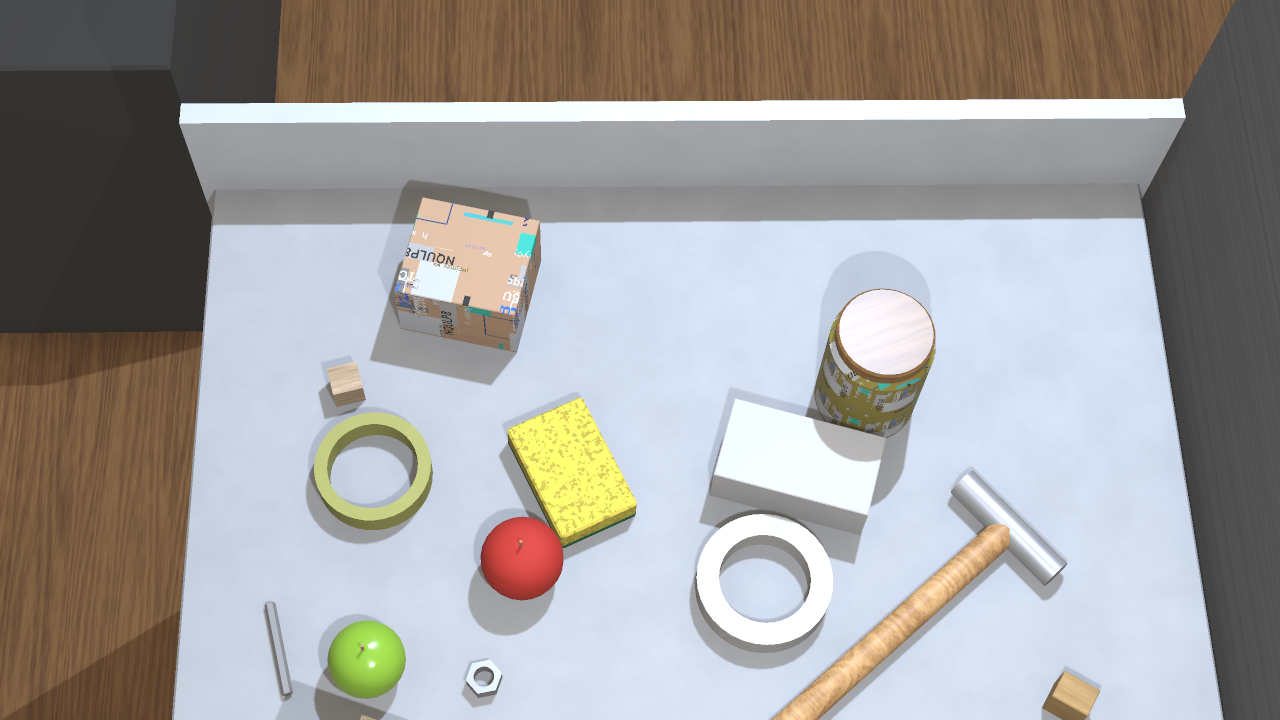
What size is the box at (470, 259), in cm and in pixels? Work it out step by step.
Real size ≈ 11.6 cm
Edge pixels: (454, 339), (481, 209)
Size in pixels = √((481 - 454)² + (339 - 209)²) = 133 px
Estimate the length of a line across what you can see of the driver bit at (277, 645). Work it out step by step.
Real size ≈ 7.9 cm
Edge pixels: (269, 602), (287, 695)
Size in pixels = √((287 - 269)² + (695 - 602)²) = 95 px
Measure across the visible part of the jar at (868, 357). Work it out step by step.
Real size ≈ 8.5 cm
Edge pixels: (826, 346), (927, 374)
Size in pixels = √((927 - 826)² + (374 - 346)²) = 105 px
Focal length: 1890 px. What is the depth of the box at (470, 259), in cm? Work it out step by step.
Depth = focal length · real size / size in pixels = 1890 · 11.6 / 133 = 164.8 cm
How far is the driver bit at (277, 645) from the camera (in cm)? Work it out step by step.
Depth = focal length · real size / size in pixels = 1890 · 7.9 / 95 = 157.2 cm
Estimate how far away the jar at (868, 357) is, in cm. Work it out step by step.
Depth = focal length · real size / size in pixels = 1890 · 8.5 / 105 = 153.0 cm
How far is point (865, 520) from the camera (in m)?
1.571
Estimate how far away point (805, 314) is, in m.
1.692
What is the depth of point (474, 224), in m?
1.635
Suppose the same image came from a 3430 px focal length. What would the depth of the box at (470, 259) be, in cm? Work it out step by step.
Depth = focal length · real size / size in pixels = 3430 · 11.6 / 133 = 299.2 cm
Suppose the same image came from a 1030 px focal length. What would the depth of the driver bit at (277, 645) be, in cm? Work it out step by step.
Depth = focal length · real size / size in pixels = 1030 · 7.9 / 95 = 85.7 cm
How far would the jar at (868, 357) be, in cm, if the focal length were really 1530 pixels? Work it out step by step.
Depth = focal length · real size / size in pixels = 1530 · 8.5 / 105 = 123.9 cm
